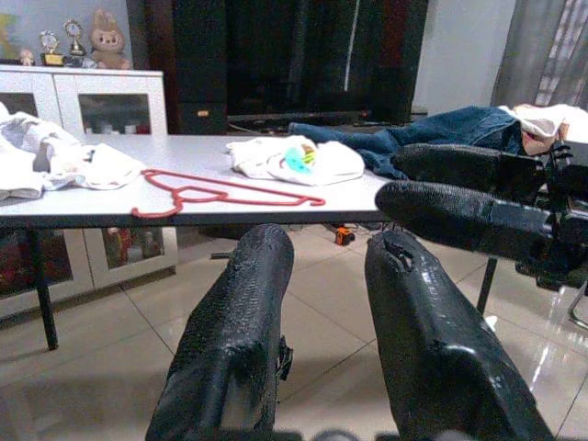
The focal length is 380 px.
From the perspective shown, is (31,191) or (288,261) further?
(31,191)

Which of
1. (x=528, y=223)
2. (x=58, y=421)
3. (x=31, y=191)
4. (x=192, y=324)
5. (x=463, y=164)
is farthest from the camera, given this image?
(x=58, y=421)

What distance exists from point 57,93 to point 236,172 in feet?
3.152

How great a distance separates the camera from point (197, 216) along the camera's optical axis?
51.3 centimetres

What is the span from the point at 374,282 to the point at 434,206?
7.4cm

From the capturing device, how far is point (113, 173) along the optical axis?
0.644m

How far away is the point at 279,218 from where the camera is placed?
532 mm

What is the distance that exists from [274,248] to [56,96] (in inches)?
60.01

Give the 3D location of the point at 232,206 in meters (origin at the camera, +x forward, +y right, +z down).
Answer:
(0.541, -0.093, -0.021)

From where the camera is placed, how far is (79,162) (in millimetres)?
647

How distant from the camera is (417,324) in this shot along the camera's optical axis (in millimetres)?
63

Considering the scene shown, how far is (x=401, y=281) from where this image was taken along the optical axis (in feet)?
0.237

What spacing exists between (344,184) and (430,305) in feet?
2.066

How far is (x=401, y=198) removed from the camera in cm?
16.1

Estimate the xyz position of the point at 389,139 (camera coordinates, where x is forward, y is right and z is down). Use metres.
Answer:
(0.839, 0.205, -0.183)

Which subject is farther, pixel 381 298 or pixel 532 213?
pixel 532 213

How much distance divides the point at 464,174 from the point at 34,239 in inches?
52.56

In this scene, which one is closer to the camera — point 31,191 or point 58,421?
point 31,191

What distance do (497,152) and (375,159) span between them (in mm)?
590

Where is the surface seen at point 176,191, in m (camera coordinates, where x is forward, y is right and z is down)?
(0.594, -0.191, -0.046)

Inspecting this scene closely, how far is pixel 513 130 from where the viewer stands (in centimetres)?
77.8

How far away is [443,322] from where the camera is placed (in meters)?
0.062

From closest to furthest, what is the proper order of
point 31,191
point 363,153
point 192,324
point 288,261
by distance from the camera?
point 192,324 → point 288,261 → point 31,191 → point 363,153
